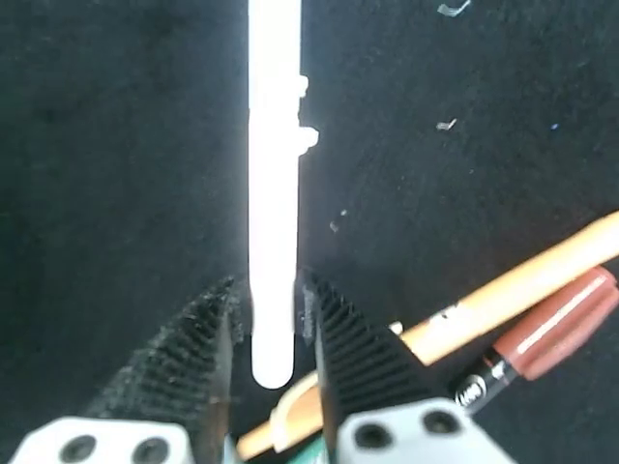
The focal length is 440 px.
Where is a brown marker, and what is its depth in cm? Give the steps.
Location: (562, 323)
Opposite edges: (521, 320), (554, 365)
Span in pixels = √((554 − 521)² + (365 − 320)²) = 56 px
True span ≈ 1.7 cm
Distance from the camera = focal length × true span ÷ span in pixels = 440 × 1.7 ÷ 56 = 13.4 cm
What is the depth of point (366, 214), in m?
0.126
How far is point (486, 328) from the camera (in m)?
0.133
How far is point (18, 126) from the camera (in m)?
0.108
